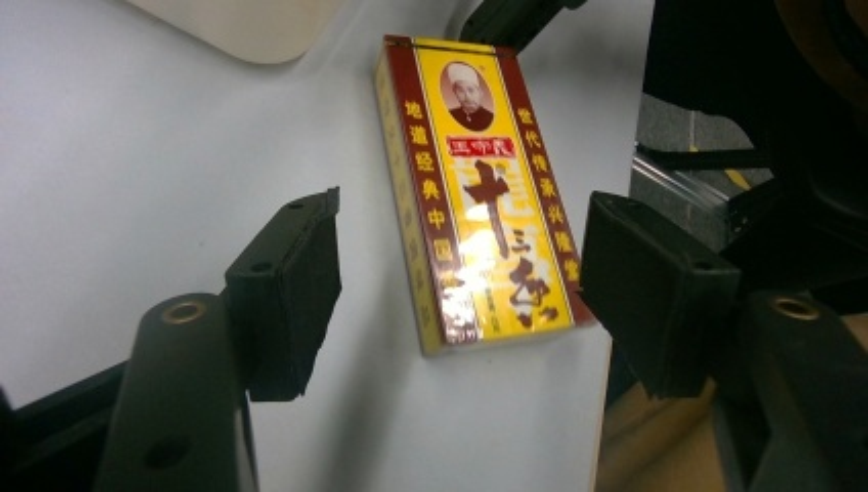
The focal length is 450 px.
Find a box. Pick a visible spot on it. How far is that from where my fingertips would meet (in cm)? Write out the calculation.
Where the fingertips would meet: at (453, 226), depth ≈ 10.8 cm
Box: at (490, 244), depth ≈ 15.1 cm
Forward = object depth - fingertip depth = 15.1 - 10.8 = 4.3 cm
Right of the fingertips ≈ 1.4 cm
Down from the fingertips ≈ 0.4 cm
Straight-line distance = √(forward² + right² + down²) = √(4.3² + 1.4² + 0.4²) = 4.5 cm
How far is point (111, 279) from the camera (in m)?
0.130
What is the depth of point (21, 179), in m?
0.132
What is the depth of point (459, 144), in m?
0.163
